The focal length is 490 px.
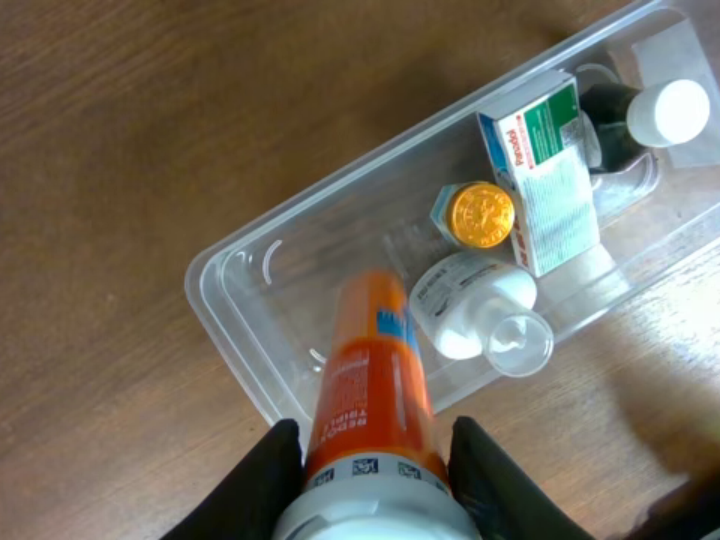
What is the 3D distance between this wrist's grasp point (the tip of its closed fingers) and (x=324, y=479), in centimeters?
2.2

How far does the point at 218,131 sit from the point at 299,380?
0.180 meters

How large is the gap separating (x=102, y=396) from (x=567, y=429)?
0.343 metres

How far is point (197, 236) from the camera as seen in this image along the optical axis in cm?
33.5

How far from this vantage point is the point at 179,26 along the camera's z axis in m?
0.318

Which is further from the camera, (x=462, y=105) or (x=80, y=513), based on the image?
(x=80, y=513)

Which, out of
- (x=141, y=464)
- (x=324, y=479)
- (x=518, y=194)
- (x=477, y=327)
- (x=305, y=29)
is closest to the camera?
(x=324, y=479)

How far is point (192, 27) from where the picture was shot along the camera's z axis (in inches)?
12.55

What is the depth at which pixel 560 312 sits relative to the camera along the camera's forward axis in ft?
1.165

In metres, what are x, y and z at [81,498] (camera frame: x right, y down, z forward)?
(-0.199, 0.164, 0.354)

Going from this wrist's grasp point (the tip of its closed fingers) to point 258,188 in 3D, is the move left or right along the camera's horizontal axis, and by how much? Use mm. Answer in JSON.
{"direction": "left", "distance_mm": 71}

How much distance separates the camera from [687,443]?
14.81 inches

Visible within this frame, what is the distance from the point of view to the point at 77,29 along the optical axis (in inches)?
12.43

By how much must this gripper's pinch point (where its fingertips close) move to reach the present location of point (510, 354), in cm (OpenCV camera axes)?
(6.3, 0.3, 11.6)

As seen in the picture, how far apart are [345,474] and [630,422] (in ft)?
1.237

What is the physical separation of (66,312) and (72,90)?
0.481 feet

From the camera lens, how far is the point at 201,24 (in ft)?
1.045

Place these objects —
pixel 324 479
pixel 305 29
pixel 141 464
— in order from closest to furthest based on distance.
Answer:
pixel 324 479 < pixel 305 29 < pixel 141 464

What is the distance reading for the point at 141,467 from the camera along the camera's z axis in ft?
1.159

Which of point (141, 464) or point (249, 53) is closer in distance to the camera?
point (249, 53)

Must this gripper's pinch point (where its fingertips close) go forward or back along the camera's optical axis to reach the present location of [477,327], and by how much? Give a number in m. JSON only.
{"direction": "forward", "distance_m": 0.135}

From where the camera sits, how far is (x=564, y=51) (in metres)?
0.248

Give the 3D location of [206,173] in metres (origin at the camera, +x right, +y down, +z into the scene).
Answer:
(-0.102, -0.065, 0.330)

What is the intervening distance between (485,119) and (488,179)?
0.076m

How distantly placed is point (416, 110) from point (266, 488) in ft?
0.989

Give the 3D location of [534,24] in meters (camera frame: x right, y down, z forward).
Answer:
(0.120, -0.168, 0.326)

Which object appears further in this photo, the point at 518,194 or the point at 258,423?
the point at 258,423
